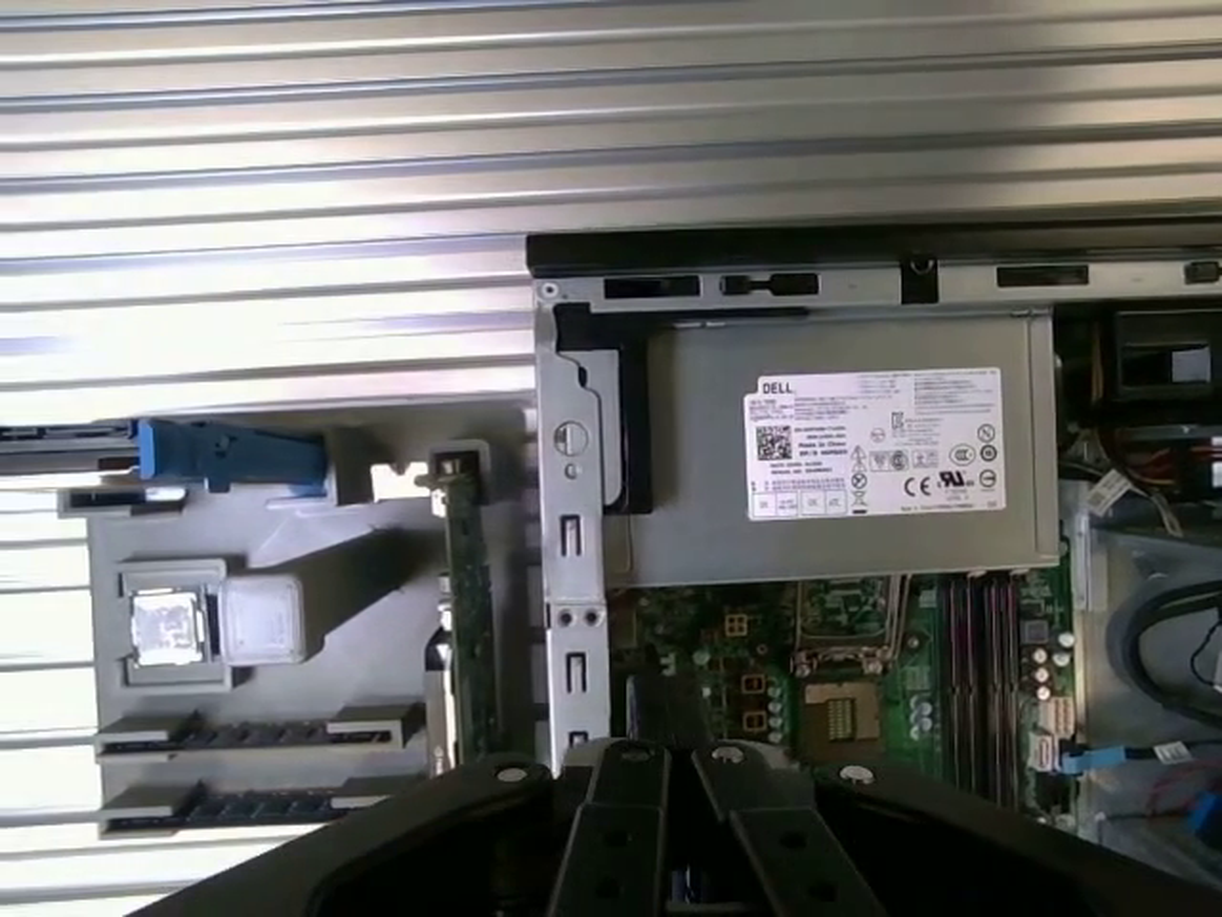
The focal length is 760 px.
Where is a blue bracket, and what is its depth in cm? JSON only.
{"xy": [214, 453], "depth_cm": 24.5}
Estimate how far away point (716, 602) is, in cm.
36.4
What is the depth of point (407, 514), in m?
0.373
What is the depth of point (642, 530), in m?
0.223
